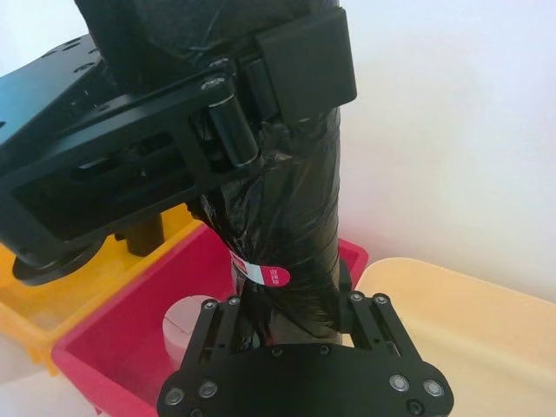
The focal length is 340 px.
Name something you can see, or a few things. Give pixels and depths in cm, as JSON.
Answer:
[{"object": "bag", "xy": [287, 217], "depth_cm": 10.3}]

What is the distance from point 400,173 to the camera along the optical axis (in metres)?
0.348

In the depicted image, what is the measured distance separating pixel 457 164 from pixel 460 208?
48 millimetres

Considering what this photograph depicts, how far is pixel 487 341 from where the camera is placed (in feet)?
1.125

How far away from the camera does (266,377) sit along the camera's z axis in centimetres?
10.6

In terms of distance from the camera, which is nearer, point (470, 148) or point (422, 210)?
point (470, 148)

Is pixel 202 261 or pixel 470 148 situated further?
pixel 202 261

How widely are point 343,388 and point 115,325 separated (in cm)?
24.9

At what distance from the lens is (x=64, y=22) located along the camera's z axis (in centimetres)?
46.0

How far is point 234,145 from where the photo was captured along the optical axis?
0.081 metres

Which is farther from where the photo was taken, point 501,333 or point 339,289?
point 501,333

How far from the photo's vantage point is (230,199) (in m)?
0.098

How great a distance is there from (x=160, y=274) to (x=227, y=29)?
0.945 ft

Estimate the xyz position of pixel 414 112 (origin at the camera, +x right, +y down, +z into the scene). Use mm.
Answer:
(124, -88, 311)

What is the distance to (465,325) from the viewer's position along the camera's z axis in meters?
0.347

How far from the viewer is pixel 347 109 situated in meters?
0.342

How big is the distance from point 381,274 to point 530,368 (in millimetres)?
168

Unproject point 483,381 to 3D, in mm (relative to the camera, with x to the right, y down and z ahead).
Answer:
(194, 165, 322)
